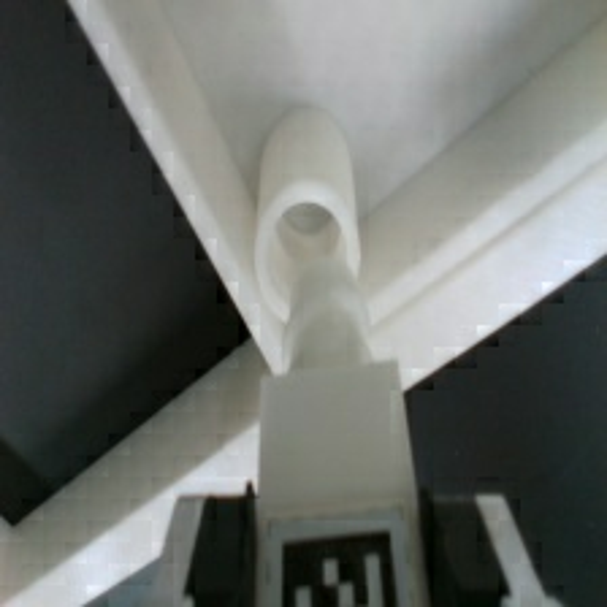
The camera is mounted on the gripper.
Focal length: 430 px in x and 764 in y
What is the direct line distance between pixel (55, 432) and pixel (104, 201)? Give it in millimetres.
88mm
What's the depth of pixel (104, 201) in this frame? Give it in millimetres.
161mm
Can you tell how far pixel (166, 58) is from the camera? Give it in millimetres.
127mm
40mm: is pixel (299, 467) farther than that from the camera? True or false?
True
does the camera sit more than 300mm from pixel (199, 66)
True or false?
False
